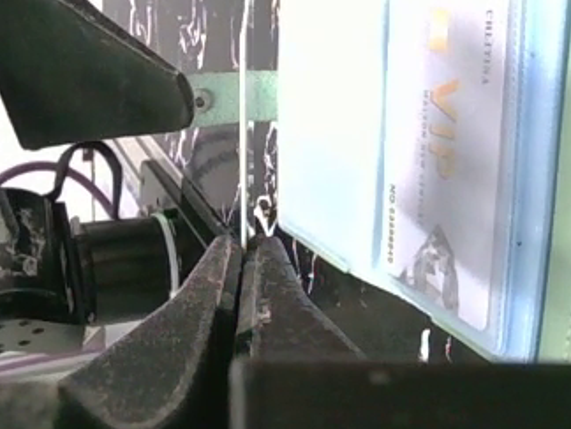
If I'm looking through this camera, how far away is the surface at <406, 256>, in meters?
Approximately 0.229 m
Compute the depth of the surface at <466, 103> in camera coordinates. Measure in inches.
Approximately 7.6 in
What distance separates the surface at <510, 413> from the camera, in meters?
Approximately 0.033 m
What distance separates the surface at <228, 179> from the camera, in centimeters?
Approximately 39.7 cm
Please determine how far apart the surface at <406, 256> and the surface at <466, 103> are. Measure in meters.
Approximately 0.055 m
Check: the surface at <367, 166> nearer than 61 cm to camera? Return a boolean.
True
